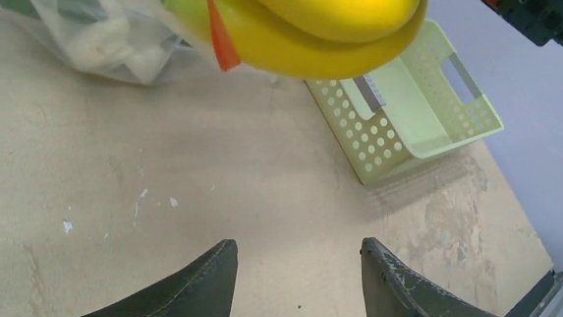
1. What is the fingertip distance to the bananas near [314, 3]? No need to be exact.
11 cm
